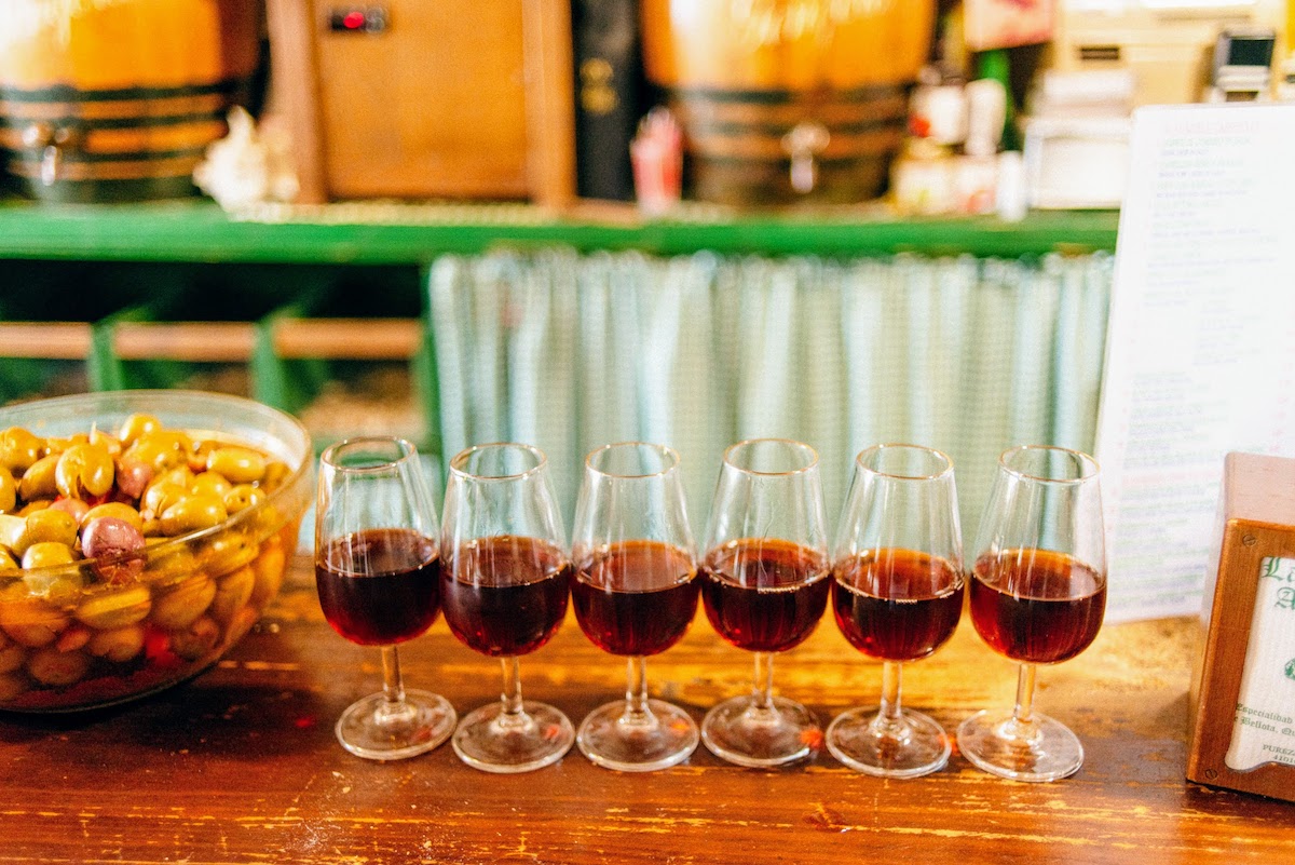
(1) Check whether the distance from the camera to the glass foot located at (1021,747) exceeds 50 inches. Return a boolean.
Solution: false
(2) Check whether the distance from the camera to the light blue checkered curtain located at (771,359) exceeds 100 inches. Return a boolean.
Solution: false
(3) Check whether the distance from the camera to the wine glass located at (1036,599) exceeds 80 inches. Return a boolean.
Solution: false
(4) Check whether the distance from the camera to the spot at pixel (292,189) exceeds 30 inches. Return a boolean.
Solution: true
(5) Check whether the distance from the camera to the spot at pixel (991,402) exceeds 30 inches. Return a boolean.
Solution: true
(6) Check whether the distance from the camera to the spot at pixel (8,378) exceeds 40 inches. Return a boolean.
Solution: true
